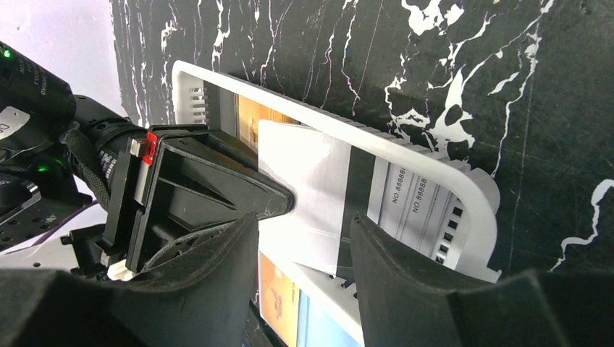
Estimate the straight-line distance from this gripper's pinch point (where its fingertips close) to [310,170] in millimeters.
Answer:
37

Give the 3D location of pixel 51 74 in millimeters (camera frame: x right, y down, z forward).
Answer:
(-165, -66, 200)

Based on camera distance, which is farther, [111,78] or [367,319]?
[111,78]

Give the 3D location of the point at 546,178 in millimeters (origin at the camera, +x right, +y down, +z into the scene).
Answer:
(91, 1, 119)

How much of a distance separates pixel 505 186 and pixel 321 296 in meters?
0.111

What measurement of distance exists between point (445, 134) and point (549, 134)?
3.9cm

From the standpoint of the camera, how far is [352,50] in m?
0.173

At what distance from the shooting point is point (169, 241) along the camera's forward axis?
195 millimetres

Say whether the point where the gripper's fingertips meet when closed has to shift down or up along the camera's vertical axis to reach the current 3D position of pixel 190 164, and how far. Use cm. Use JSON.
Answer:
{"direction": "up", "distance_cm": 2.6}

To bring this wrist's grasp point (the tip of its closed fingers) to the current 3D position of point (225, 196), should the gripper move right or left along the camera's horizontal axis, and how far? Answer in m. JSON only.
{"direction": "left", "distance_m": 0.047}

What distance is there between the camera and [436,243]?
0.146 m

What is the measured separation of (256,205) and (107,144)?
120 mm

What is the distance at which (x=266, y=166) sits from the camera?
196 mm

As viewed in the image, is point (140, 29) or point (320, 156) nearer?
point (320, 156)

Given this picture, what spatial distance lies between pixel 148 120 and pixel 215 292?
1.657ft

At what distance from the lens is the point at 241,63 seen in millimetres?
260

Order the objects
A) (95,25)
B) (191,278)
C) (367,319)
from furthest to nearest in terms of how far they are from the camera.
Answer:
(95,25) > (367,319) > (191,278)

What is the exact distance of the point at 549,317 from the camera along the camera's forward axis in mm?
31

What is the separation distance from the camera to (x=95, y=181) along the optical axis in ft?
0.685

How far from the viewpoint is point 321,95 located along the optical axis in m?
0.199

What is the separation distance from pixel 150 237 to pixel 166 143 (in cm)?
6.3

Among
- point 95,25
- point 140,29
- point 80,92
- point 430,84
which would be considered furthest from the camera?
point 80,92

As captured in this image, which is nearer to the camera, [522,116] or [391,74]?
[522,116]

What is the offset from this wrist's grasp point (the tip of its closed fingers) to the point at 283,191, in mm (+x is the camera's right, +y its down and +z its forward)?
(-12, -11, 29)

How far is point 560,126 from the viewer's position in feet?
0.367

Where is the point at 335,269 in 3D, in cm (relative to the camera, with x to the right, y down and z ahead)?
(1.7, 5.5, 18.5)

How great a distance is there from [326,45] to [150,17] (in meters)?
0.322
